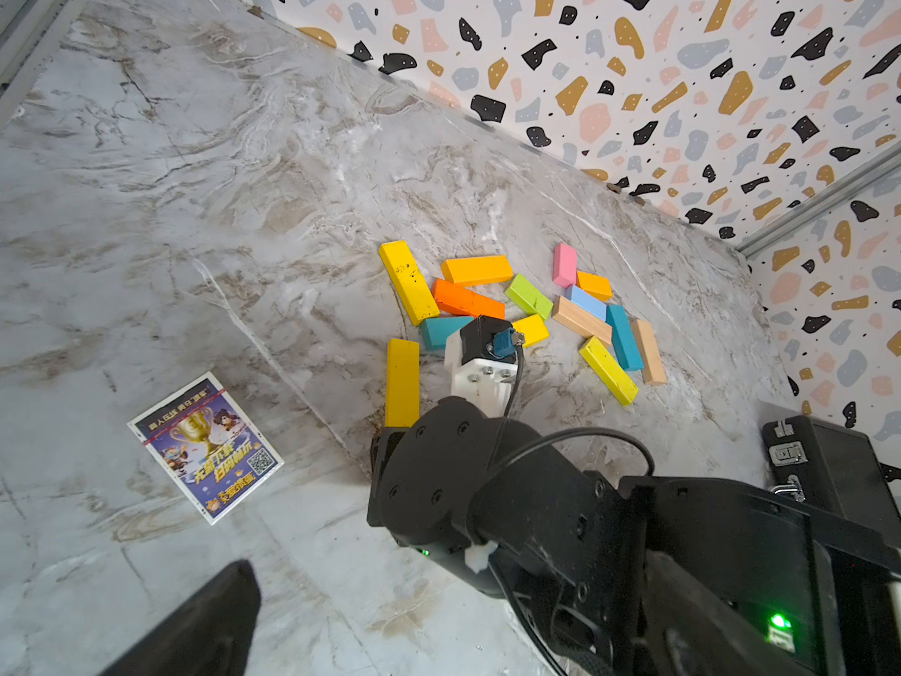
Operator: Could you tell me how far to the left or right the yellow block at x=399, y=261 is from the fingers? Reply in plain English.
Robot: From here, 5.2 centimeters left.
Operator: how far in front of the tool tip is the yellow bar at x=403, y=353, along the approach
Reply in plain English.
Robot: Something like 27.8 centimeters.
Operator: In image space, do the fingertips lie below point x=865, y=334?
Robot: Yes.
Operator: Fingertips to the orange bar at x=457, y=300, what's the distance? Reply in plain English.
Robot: It measures 35.7 centimeters.
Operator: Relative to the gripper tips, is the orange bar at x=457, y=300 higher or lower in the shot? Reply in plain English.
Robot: In the shot, the orange bar at x=457, y=300 appears higher than the gripper tips.
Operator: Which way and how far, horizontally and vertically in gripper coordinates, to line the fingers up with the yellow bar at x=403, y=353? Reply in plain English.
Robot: The gripper should go 4.4 centimeters left and 8.1 centimeters down.
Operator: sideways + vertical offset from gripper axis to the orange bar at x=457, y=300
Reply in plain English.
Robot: Go 1.0 centimeters right and 5.6 centimeters down.
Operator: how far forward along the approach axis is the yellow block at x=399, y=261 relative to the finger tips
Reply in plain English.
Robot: Around 35.3 centimeters to go.
